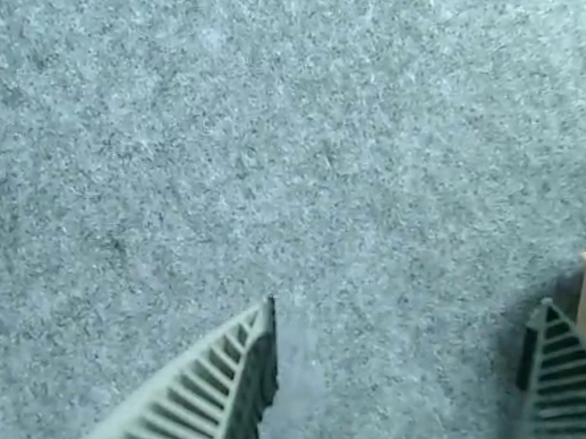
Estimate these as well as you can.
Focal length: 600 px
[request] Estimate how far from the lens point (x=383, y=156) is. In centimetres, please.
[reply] 18.7 centimetres.
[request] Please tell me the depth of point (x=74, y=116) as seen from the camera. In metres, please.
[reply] 0.195 metres.
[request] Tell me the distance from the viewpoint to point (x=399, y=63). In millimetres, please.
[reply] 186 millimetres.
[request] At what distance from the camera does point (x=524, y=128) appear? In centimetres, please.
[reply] 18.3 centimetres.
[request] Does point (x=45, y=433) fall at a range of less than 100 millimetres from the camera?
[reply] No.
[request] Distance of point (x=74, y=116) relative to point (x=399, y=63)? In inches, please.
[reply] 4.1 inches.
